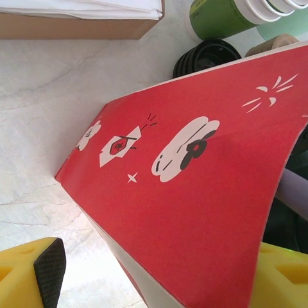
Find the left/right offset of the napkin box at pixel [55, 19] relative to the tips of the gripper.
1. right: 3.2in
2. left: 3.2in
2
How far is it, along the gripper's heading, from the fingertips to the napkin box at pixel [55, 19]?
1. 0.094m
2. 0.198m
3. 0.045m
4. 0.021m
2
